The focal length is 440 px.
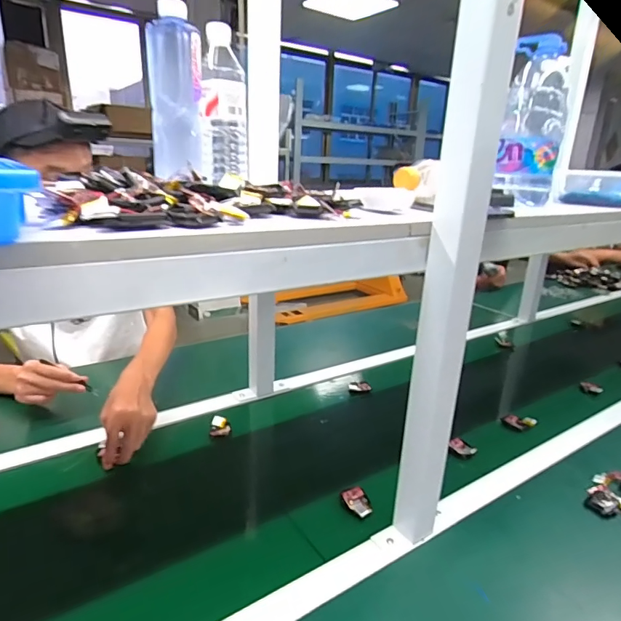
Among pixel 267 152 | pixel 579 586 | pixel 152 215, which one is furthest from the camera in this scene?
pixel 267 152

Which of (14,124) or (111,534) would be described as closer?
(14,124)

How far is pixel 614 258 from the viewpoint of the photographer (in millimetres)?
2028

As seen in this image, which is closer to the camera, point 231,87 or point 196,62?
point 196,62

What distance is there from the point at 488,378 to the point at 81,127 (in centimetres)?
119.2

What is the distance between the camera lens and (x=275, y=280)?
39.2 centimetres

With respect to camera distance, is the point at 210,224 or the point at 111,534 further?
the point at 111,534

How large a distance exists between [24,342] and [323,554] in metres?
0.837

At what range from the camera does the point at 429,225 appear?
0.475 m

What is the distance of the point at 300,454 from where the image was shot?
37.80 inches

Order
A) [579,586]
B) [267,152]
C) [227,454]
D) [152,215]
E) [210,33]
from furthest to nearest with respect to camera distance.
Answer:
[227,454]
[267,152]
[210,33]
[579,586]
[152,215]

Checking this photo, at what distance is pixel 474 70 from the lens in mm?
411

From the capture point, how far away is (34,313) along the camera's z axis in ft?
1.002

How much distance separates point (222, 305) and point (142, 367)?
2019 mm

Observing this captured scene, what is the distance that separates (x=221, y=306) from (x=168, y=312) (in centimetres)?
186.1

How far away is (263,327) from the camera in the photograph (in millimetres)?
862

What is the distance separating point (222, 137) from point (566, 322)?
115.3 cm

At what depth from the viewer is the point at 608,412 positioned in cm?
94.4

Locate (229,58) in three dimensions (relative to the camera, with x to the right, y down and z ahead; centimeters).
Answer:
(-11.3, -35.2, 62.0)

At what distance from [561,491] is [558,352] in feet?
2.310

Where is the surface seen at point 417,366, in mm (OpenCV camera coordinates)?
(125, 65, 521)

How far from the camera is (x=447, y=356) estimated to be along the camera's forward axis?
19.35 inches

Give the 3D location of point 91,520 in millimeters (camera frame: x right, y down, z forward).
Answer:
(-544, 520, 1101)
